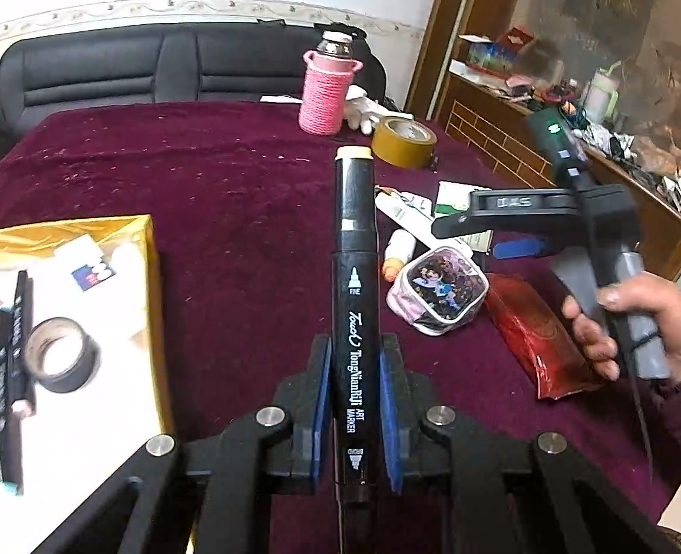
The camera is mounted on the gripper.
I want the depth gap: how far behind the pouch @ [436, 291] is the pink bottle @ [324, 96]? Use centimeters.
around 25.0 centimetres
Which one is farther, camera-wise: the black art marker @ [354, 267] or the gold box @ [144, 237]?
the gold box
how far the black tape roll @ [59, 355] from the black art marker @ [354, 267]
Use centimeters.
around 23.9 centimetres
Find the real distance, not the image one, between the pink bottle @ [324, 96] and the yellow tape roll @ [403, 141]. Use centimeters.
around 15.6 centimetres
